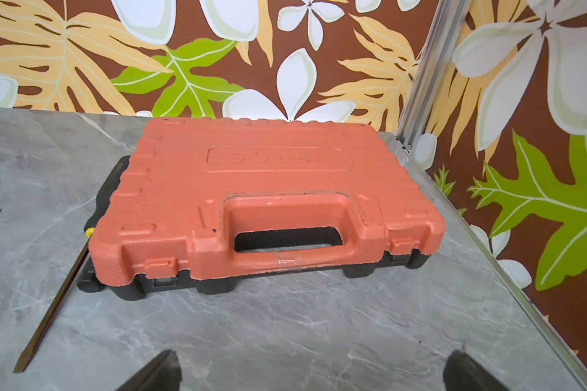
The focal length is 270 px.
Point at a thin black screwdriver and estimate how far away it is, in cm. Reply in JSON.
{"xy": [49, 313], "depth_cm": 18.6}
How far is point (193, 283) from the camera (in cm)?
21.4
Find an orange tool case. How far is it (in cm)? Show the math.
Pixel: (259, 203)
Opposite edges: (109, 205), (413, 181)
Span in pixels = sqrt((413 - 109)**2 + (205 - 181)**2) = 305 px
Physical span ~ 25.8 cm
Depth = focal length * physical span / span in pixels = 270 * 25.8 / 305 = 22.8 cm
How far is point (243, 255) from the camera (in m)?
0.197
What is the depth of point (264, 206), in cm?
21.7
